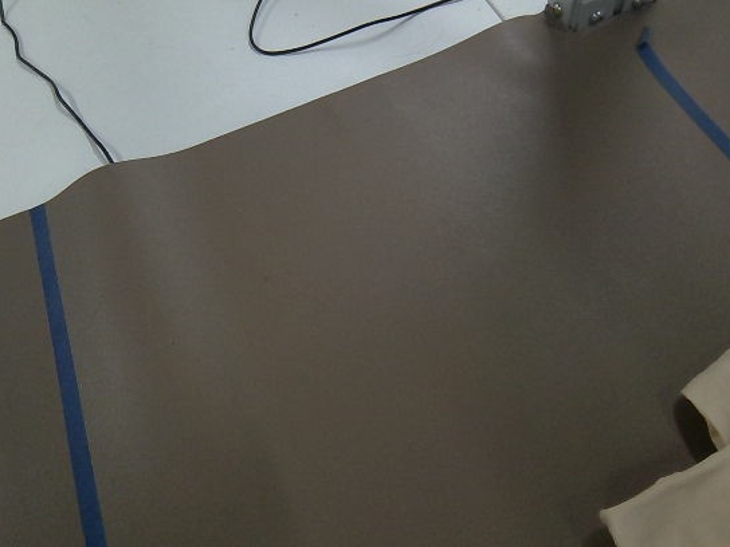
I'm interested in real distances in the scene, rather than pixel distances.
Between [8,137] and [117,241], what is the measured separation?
0.286 meters

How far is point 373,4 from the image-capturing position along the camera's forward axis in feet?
1.989

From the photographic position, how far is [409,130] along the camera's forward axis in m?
0.397

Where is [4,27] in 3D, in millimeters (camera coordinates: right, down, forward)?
(-378, -259, 650)

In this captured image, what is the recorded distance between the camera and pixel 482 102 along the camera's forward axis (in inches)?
15.87

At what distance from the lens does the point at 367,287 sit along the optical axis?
0.346 m

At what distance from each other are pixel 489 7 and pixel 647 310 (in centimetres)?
37.9

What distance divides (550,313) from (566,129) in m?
0.126

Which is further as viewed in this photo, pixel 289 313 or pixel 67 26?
pixel 67 26

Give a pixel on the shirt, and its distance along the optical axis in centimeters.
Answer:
[714, 522], 27.3 centimeters

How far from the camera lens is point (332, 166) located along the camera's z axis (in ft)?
1.278

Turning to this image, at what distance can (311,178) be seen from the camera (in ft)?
1.268

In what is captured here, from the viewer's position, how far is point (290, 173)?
390 millimetres

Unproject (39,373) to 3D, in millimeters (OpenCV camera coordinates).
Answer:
(-179, 55, 339)

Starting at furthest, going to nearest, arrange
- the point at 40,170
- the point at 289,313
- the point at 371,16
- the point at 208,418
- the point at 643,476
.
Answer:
the point at 371,16 > the point at 40,170 > the point at 289,313 > the point at 208,418 > the point at 643,476

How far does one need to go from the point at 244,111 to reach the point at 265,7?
0.451 feet

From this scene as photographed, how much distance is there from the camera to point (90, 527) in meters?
0.297

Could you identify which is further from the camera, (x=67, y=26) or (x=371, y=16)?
(x=67, y=26)
